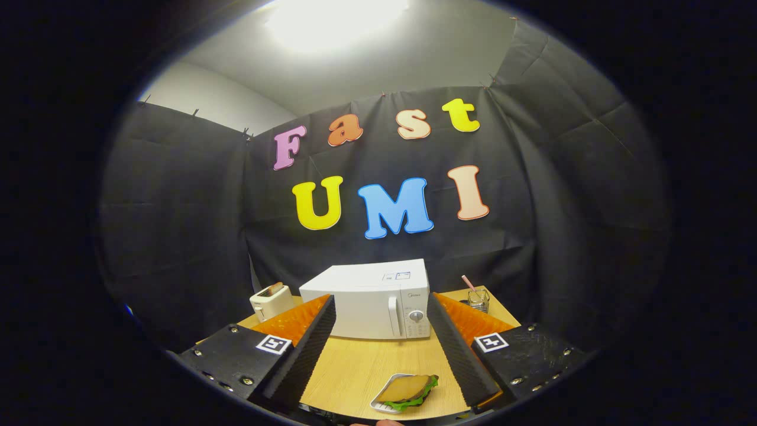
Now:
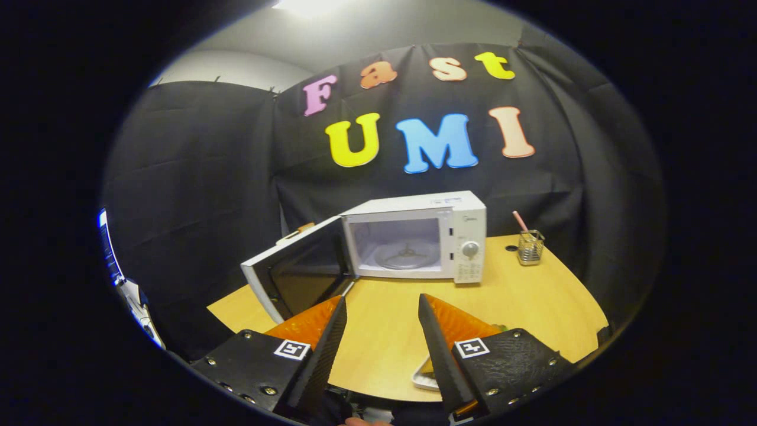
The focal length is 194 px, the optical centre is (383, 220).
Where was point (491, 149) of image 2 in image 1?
[447, 213]
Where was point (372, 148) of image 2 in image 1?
[335, 213]
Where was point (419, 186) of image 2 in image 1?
[378, 251]
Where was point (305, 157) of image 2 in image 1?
[273, 214]
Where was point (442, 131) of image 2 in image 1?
[401, 197]
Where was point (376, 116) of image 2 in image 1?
[340, 179]
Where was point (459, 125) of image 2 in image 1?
[418, 190]
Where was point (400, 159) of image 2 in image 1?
[361, 225]
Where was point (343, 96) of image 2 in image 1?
[311, 153]
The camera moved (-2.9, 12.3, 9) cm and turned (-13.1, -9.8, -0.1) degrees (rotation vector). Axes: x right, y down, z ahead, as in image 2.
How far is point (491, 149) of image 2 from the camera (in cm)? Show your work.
Same point in image 1: (447, 213)
Lens distortion: too large to triangulate
Depth ~ 70.9 cm
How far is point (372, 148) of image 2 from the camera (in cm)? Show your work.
Same point in image 1: (335, 213)
Lens distortion: too large to triangulate
Depth ~ 89.4 cm
